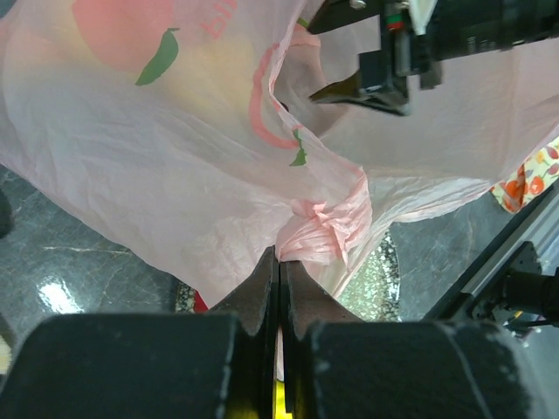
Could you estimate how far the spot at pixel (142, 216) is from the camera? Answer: ~27.4 centimetres
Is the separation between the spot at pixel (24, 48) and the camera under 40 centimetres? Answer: yes
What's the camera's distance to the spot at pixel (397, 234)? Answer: ~46.0 centimetres
